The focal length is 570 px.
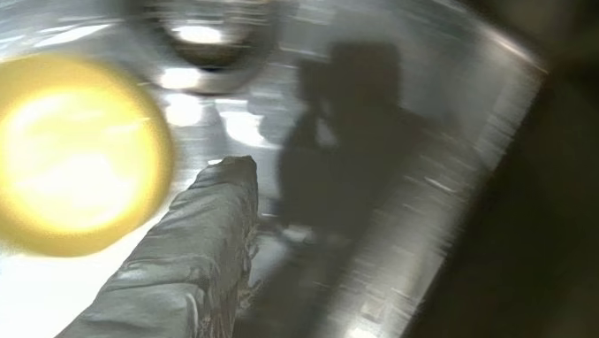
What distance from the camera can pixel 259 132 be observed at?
1.390ft

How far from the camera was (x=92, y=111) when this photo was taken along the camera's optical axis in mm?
410

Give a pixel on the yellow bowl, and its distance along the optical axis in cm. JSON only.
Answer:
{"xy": [57, 155], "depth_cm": 40.7}

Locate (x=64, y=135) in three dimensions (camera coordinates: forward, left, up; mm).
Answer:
(408, 154, 21)

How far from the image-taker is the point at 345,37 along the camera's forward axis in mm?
431

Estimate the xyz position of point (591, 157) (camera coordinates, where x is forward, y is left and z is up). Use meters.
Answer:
(0.326, -0.178, 0.008)

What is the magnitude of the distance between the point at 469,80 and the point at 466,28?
40 mm

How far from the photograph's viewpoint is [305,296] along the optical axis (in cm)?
42.4

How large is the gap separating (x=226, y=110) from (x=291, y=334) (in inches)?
6.68

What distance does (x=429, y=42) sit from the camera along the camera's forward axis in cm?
43.6

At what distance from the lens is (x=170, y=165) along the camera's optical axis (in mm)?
412

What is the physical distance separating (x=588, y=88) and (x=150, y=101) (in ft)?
0.979

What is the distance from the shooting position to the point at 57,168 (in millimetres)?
407

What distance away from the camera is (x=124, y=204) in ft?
1.331

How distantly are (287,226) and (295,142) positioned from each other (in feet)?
0.203
